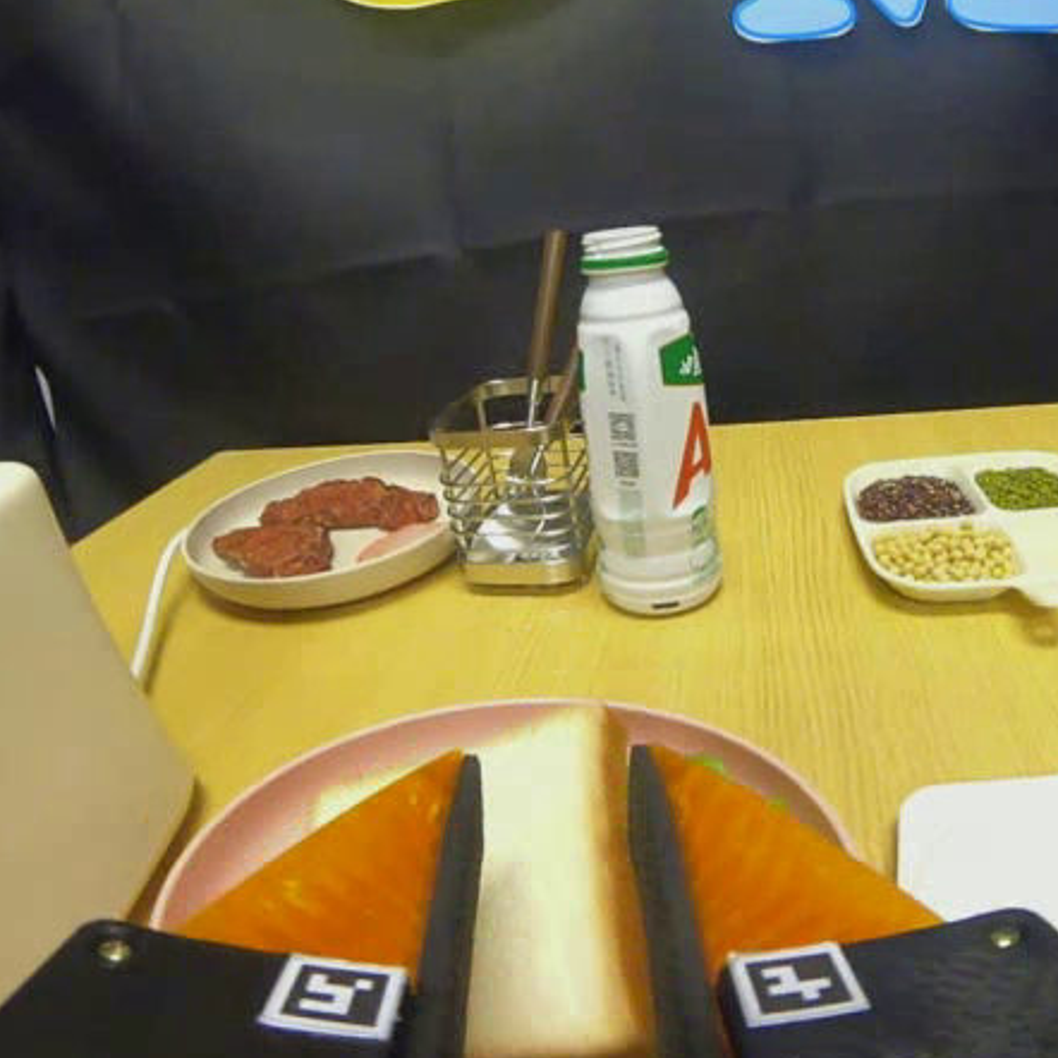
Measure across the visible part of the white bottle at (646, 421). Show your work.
True size ≈ 5.8 cm
Opposite edges: (586, 427), (707, 415)
Size in the image = sqrt((707 - 586)^2 + (427 - 415)^2) = 122 px
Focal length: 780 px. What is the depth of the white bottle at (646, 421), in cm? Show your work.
Distance from the camera = focal length * true size / size in the image = 780 * 5.8 / 122 = 37.1 cm
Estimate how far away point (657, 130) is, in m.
0.657
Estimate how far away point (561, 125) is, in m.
0.667
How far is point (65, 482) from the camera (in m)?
0.916
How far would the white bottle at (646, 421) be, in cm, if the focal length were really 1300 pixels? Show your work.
Distance from the camera = focal length * true size / size in the image = 1300 * 5.8 / 122 = 61.8 cm
